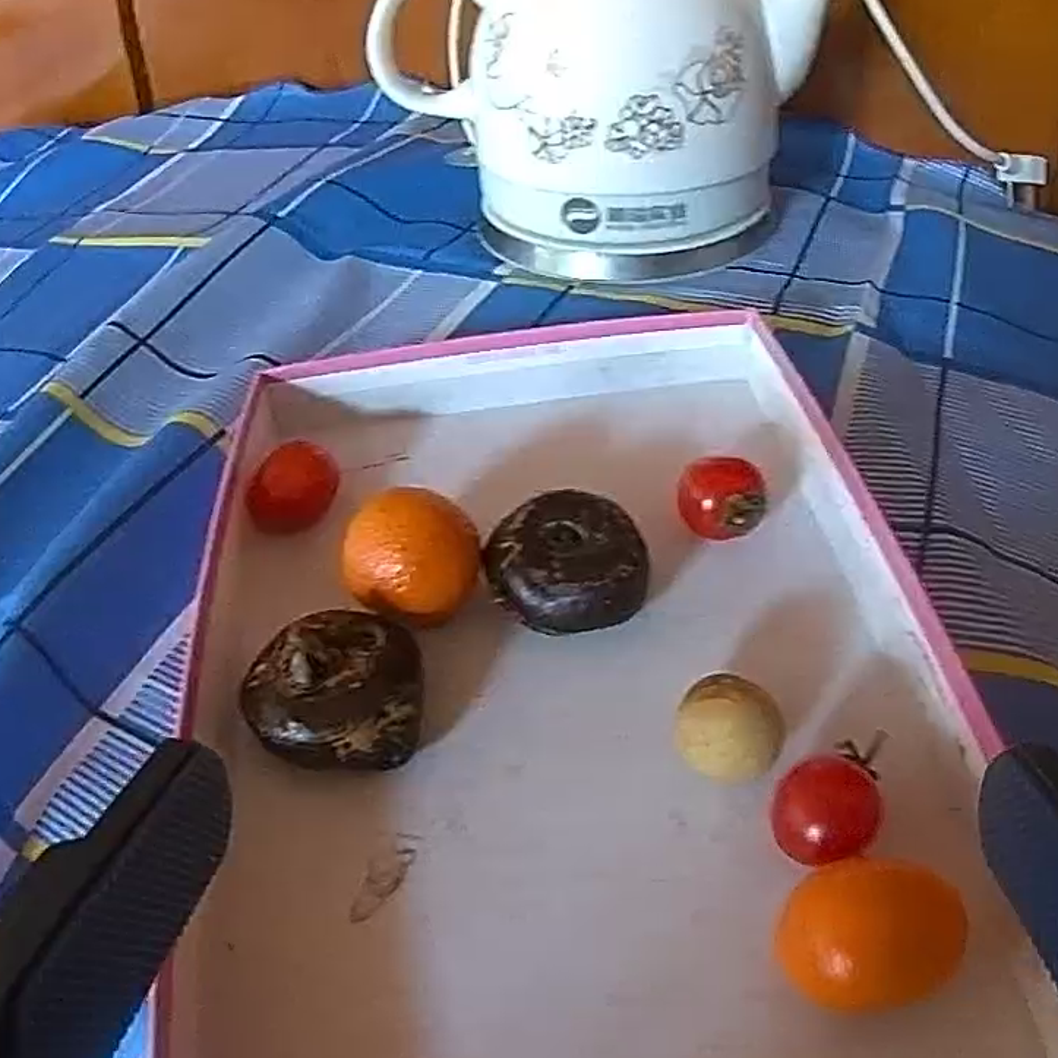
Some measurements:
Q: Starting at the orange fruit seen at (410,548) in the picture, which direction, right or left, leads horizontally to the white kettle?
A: right
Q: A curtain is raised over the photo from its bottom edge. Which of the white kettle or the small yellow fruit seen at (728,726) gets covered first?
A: the small yellow fruit
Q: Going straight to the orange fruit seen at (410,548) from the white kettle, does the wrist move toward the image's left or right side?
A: left
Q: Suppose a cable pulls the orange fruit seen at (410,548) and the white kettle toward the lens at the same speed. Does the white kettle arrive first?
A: no
